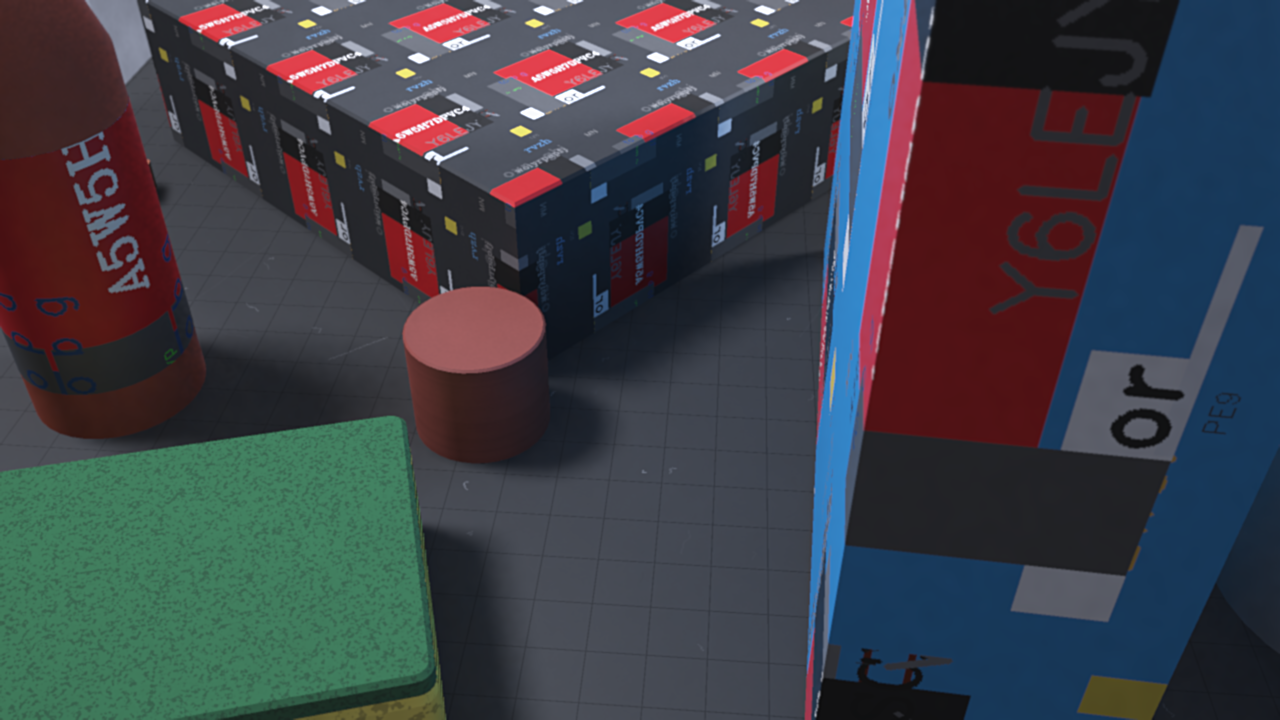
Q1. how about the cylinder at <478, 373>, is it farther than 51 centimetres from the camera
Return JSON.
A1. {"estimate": false}

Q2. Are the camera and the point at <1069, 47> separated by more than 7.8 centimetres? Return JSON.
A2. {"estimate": true}

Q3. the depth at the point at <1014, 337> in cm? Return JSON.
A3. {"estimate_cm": 15.4}

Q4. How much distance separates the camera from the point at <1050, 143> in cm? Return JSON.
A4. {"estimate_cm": 13.6}

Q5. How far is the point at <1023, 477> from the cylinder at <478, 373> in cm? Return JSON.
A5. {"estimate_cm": 14.7}

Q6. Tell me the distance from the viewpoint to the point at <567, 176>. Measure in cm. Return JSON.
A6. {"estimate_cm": 30.4}

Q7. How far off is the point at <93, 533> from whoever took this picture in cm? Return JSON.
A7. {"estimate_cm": 23.4}

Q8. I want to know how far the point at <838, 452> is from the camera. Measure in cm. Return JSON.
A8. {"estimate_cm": 21.6}

